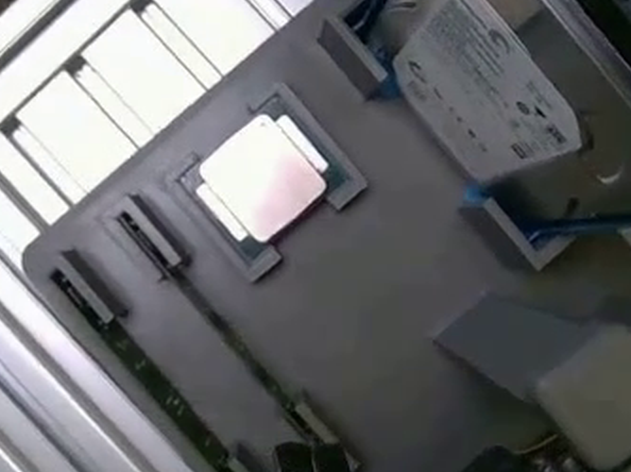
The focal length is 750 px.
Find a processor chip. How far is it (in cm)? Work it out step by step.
Pixel: (261, 178)
Edges: (216, 218), (307, 140)
Apparent size = sqrt((307 - 216)^2 + (218 - 140)^2) = 120 px
True size ≈ 5.0 cm
Depth = focal length * true size / apparent size = 750 * 5.0 / 120 = 31.2 cm
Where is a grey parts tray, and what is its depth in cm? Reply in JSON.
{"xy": [295, 329], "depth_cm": 32.0}
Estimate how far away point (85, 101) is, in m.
0.327
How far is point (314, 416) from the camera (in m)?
0.300
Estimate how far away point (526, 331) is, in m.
0.236
